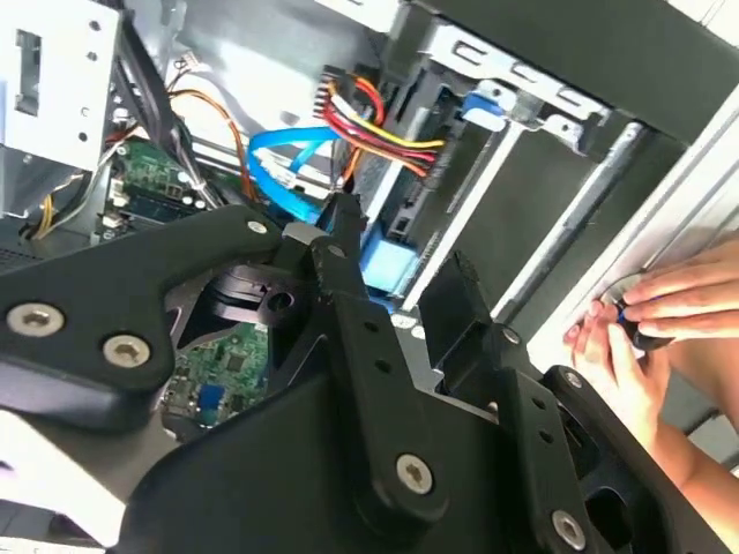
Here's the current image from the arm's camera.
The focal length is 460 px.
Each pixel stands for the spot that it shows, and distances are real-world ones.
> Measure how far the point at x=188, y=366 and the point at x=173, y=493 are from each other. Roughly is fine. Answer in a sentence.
I'd say 41 centimetres.
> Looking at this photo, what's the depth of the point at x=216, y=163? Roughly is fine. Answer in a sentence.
I'd estimate 34 centimetres.
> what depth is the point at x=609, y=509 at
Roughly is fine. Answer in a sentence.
I'd say 9 centimetres.
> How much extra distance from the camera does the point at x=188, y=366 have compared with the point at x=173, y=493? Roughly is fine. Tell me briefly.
Roughly 38 centimetres farther from the camera.
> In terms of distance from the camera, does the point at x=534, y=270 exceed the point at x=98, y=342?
yes
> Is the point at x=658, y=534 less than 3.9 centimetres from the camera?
no
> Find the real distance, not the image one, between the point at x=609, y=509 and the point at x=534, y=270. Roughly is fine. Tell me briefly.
Estimated: 14 centimetres.
